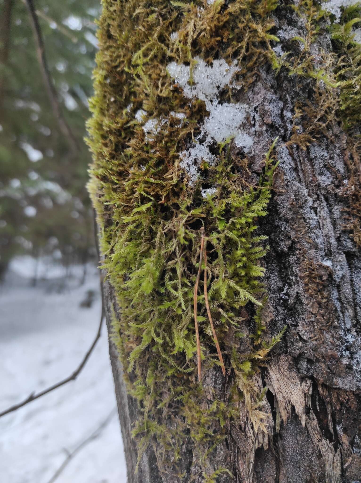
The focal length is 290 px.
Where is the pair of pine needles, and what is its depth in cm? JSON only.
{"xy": [206, 300], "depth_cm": 9.1}
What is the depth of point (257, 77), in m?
0.096
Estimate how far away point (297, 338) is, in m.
0.094
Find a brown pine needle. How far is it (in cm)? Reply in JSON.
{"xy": [196, 307], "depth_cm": 9.2}
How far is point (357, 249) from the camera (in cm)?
9.4
